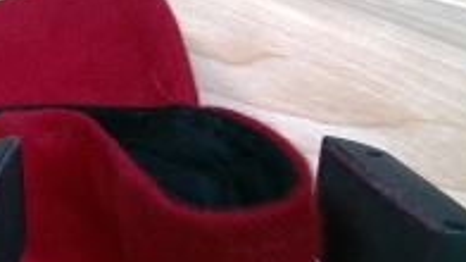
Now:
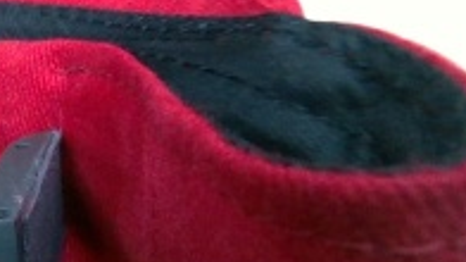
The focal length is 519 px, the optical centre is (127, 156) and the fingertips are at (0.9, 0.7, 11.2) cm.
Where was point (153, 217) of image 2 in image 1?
[130, 243]
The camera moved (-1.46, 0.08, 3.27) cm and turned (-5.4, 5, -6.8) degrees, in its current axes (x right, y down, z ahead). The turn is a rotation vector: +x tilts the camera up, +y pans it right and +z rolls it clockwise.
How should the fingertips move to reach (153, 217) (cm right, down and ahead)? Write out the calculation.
Match in image 1: (130, 243)
Lens distortion: small
With the camera's turn undone = (130, 243) rotated by (5.4, -5, 6.8) degrees = (78, 191)
Parallax in x = 78 − 153 = -75 px
Pixels from centre = 78 − 127 = -49 px
Depth = (focal length × move right − pixels from centre × move ahead) / parallax = (519 × (-1.46) − (-49) × 3.27) / (-75) = (-757.74 − (-160.23)) / (-75) = -597.51 / (-75) = 8.0 cm
Right of the camera = (x − centre x) × depth / focal length = (153 − 127) × 8.0 / 519 = 0.4 cm
Down from the camera = (y − centre y) × depth / focal length = (217 − 156) × 8.0 / 519 = 0.9 cm
From the fingertips = (right, down, depth) − fingertips = (0.4, 0.9, 8.0) − (0.9, 0.7, 11.2) = (-0.5, 0.2, -3.2) cm
Is that point where the fingertips would close? maybe
